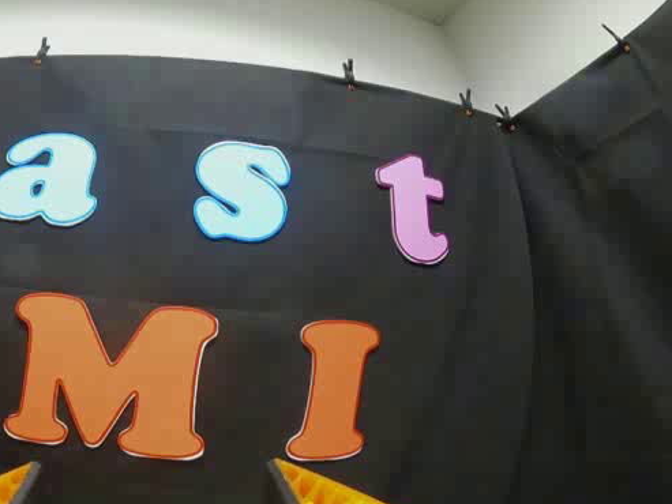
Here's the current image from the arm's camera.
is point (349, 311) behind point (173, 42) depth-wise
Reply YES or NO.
NO
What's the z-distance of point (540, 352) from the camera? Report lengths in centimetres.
100.2 cm
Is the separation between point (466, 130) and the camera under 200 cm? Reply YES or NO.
YES
